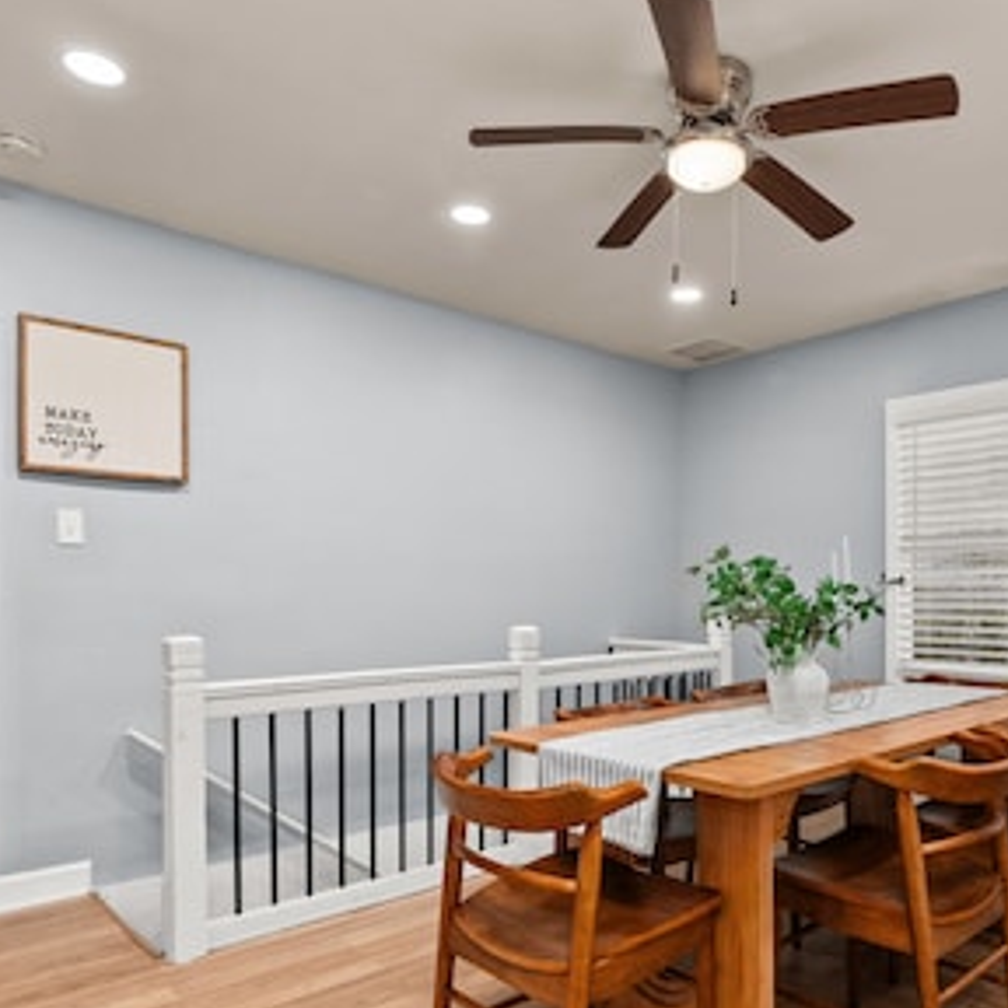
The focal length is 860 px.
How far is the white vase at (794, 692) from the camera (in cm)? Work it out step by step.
Edges: (802, 655), (802, 721)
True size ≈ 20.1 cm
Apparent size = 721 - 655 = 66 px
Depth = focal length · true size / apparent size = 860 · 20.1 / 66 = 261.9 cm
